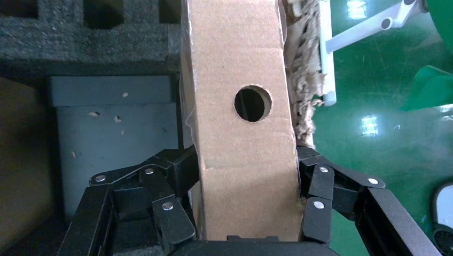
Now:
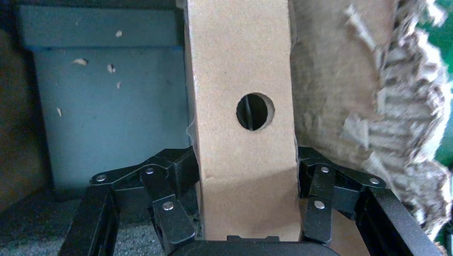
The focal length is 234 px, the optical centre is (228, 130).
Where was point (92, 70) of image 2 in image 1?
[102, 121]
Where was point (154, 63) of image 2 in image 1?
[152, 114]
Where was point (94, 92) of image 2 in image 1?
[103, 138]
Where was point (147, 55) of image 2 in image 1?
[146, 108]
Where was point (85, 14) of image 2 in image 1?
[100, 80]
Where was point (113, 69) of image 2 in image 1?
[119, 120]
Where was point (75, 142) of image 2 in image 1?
[84, 179]
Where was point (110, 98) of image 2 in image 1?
[115, 143]
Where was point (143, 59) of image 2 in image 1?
[144, 111]
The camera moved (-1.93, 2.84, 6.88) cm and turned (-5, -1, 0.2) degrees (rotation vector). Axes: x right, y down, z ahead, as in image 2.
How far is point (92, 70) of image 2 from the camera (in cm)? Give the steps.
Match in image 1: (102, 121)
Lens distortion: small
Without the rotation = (102, 121) rotated by (5, 1, -0.2) degrees = (106, 101)
Shift in y = 101 - 70 = 31 px
Pixels from centre = 101 - 130 = -29 px
Depth = (focal length · move down - pixels from centre · move ahead) / shift = (234 · 2.84 - (-29) · 6.88) / 31 = (664.56 - (-199.52)) / 31 = 864.08 / 31 = 27.9 cm
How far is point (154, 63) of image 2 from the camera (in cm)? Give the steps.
Match in image 1: (152, 114)
Lens distortion: small
Without the rotation = (152, 114) rotated by (5, 1, -0.2) degrees = (156, 94)
Shift in y = 94 - 63 = 31 px
Pixels from centre = 94 - 130 = -36 px
Depth = (focal length · move down - pixels from centre · move ahead) / shift = (234 · 2.84 - (-36) · 6.88) / 31 = (664.56 - (-247.68)) / 31 = 912.24 / 31 = 29.4 cm
